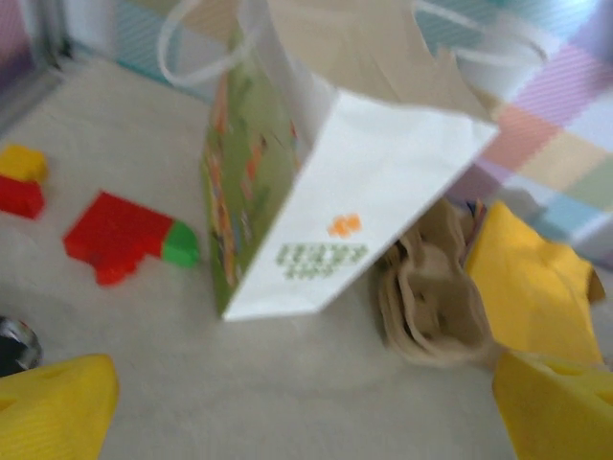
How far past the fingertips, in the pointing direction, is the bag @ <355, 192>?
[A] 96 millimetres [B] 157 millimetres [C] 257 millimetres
B
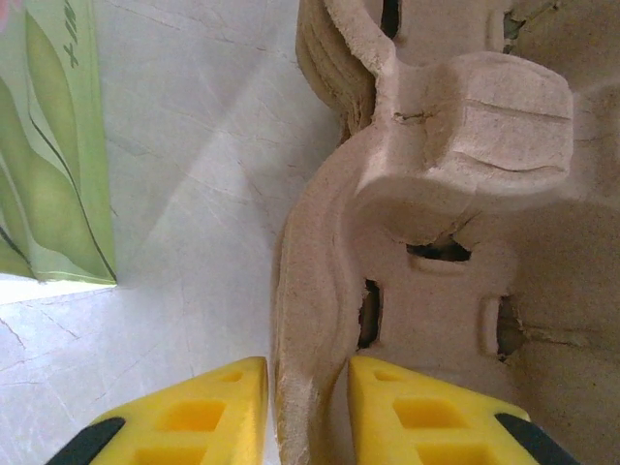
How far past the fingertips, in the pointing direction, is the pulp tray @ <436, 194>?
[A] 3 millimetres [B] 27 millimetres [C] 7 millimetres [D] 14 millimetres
B
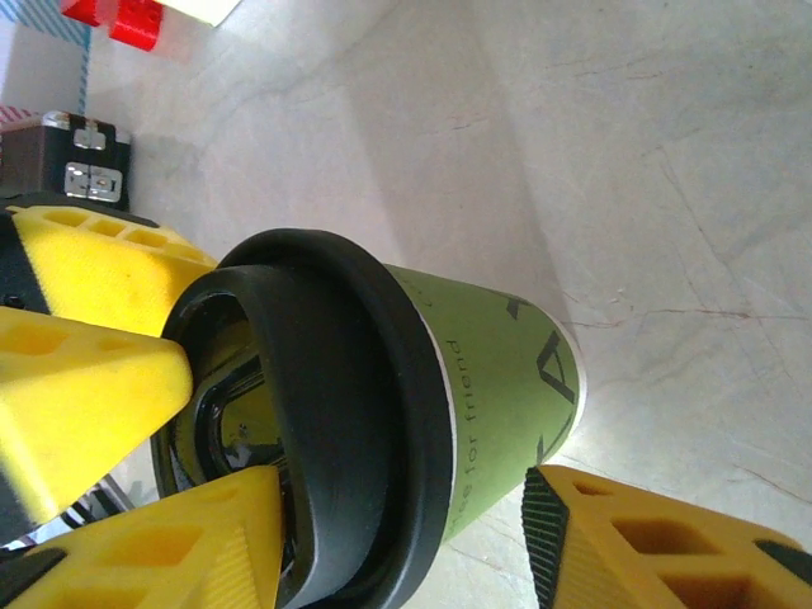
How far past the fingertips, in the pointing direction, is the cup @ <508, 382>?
21 millimetres
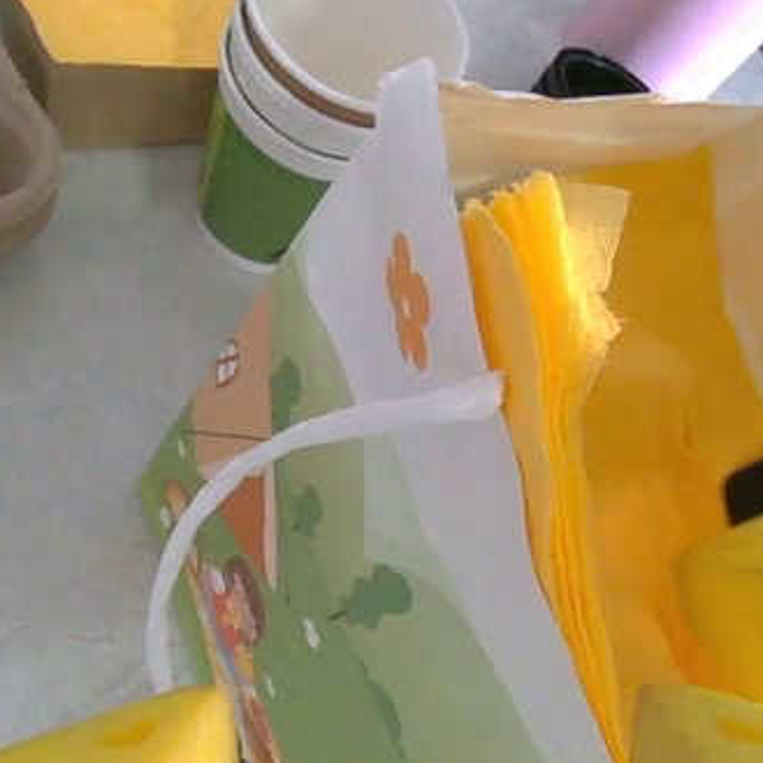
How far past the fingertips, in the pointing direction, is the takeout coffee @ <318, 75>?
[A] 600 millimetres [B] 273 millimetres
B
